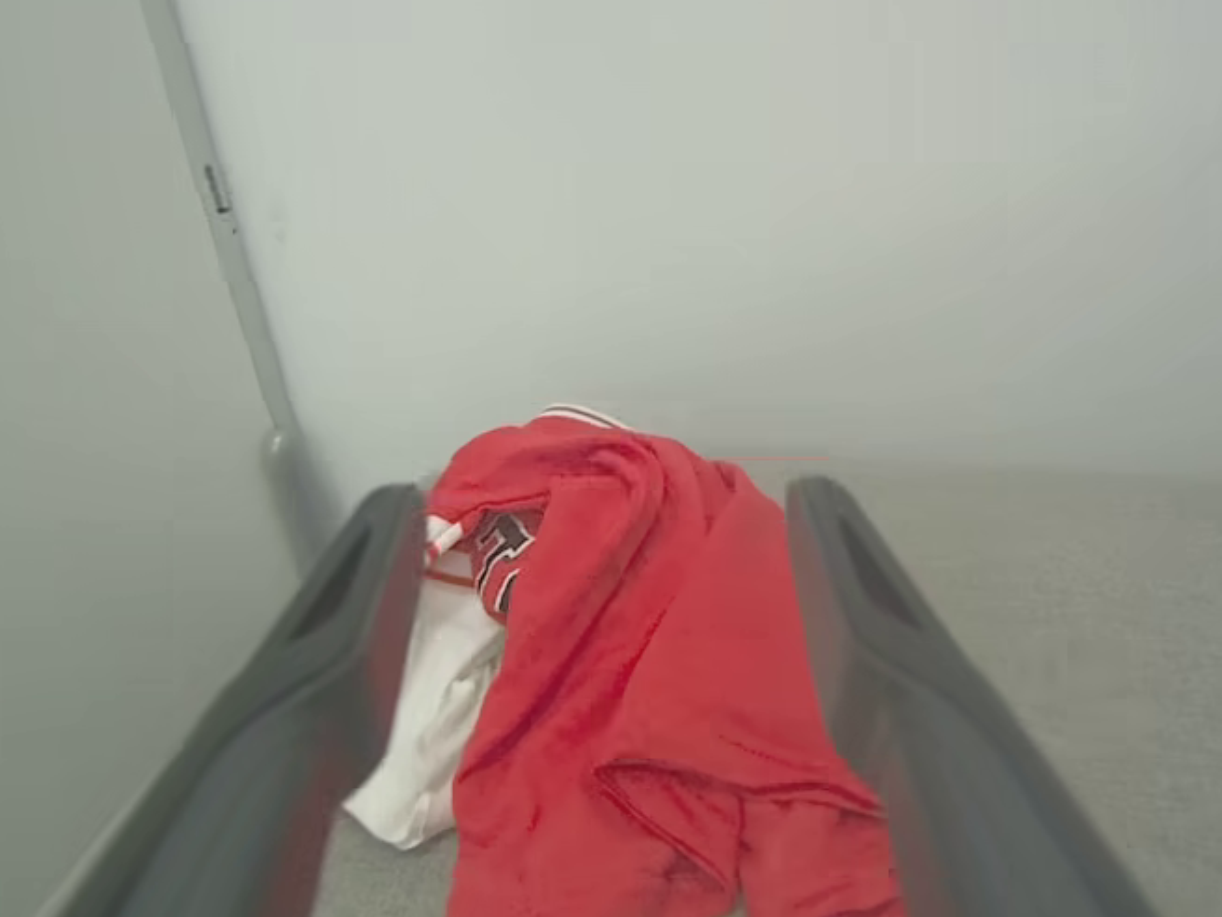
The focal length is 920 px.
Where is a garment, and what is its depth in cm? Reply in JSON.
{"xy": [397, 804], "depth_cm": 28.1}
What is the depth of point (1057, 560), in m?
0.382
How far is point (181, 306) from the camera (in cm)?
66.4
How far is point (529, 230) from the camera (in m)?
0.657
